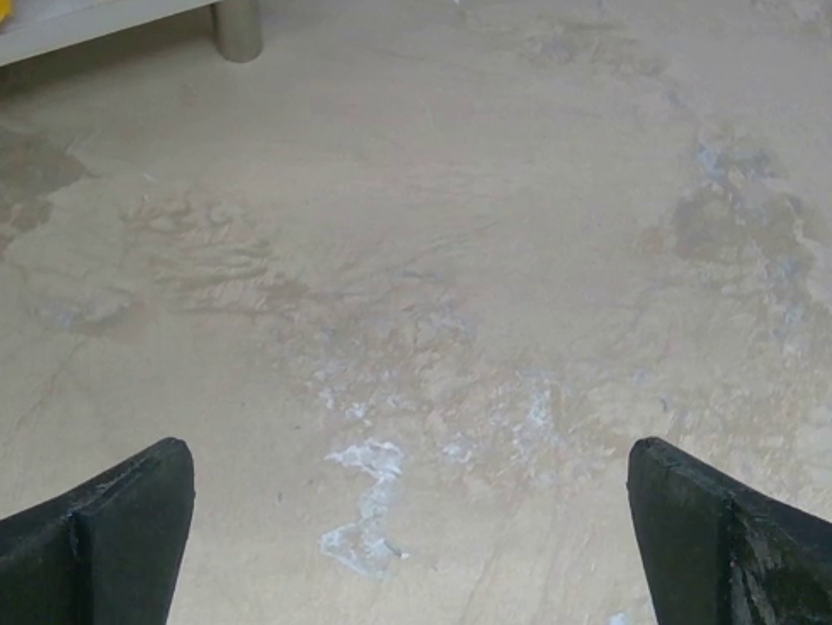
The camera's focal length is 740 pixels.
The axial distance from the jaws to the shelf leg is 11.6 in.
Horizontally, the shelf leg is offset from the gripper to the left.
